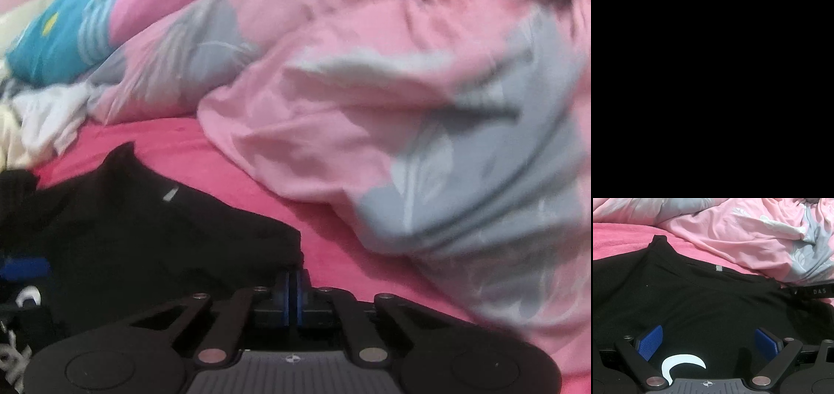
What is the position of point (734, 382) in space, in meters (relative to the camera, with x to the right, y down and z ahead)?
(0.008, 0.034, 0.063)

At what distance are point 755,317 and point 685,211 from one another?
247 mm

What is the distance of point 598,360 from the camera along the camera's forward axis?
0.067m

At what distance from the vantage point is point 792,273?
325 millimetres

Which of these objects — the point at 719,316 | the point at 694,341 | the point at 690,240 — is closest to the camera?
the point at 694,341

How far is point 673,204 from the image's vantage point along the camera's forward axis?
29.6 centimetres

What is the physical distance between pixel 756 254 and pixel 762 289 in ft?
0.365

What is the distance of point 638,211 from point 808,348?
1.022 ft

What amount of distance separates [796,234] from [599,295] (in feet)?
1.155

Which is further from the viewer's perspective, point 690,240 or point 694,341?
point 690,240

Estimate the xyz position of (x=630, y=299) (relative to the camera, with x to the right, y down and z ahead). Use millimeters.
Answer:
(-72, 4, 142)

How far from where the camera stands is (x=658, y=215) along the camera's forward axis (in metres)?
0.297

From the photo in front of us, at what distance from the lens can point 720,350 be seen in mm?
149

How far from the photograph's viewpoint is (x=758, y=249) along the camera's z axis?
314 millimetres

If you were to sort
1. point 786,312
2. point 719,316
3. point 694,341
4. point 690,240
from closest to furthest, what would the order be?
point 694,341 < point 719,316 < point 786,312 < point 690,240

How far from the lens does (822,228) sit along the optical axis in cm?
34.9

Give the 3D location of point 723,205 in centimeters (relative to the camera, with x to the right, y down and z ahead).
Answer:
(2.2, -18.8, 33.8)

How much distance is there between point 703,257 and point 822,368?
0.257 meters

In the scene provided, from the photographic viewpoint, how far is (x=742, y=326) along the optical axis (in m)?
0.180

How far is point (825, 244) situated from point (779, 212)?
0.133 meters

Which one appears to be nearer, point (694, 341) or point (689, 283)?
point (694, 341)

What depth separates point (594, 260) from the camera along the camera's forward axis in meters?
0.131
